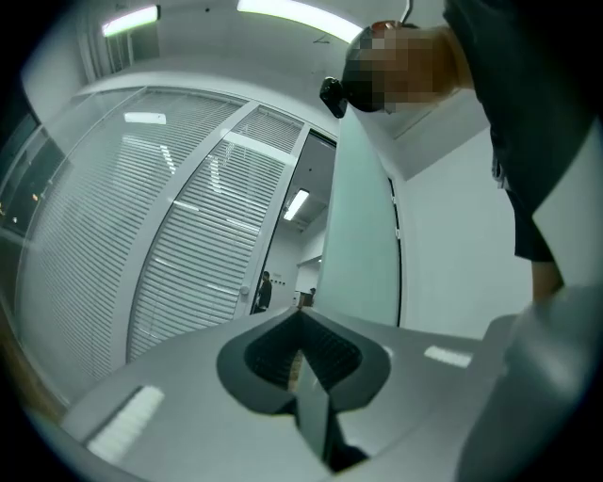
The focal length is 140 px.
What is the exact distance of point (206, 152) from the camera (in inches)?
21.03

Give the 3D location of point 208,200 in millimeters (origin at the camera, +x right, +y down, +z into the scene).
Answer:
(-359, -150, 494)

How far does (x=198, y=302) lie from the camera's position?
1.270 ft

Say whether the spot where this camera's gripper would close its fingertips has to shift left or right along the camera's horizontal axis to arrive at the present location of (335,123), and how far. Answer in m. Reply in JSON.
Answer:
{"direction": "right", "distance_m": 0.300}

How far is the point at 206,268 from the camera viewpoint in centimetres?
43.3

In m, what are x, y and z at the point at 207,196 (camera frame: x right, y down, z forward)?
(-0.367, -0.171, 0.496)

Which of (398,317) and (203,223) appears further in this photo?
(398,317)

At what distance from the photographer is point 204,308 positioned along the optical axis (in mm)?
386

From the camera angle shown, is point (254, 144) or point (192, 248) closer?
point (192, 248)

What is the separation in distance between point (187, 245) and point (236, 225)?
193 mm

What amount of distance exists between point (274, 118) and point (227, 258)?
0.927 m

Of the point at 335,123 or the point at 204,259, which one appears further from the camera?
the point at 335,123

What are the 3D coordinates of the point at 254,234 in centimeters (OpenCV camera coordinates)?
(-17.2, -1.6, 52.6)

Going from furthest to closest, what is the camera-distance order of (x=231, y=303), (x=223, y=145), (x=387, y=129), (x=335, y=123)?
(x=387, y=129) > (x=335, y=123) > (x=223, y=145) > (x=231, y=303)

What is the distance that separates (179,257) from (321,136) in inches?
42.27

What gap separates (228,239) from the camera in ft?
1.600

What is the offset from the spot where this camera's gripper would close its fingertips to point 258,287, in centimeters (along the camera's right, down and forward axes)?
(-15.4, 11.9, 36.8)

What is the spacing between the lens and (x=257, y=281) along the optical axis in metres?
0.482

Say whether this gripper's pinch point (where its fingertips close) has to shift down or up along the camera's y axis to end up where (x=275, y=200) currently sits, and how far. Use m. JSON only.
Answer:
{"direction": "up", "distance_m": 0.217}

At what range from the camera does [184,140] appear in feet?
1.654

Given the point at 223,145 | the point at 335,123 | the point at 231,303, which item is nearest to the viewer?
the point at 231,303

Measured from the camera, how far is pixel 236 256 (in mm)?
482

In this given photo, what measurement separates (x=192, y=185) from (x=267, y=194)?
31.7 centimetres

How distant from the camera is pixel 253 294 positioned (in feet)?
1.520

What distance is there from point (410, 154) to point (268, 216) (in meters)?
1.878

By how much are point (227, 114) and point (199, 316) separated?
3.464 feet

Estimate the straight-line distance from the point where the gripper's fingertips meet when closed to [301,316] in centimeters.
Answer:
1.5
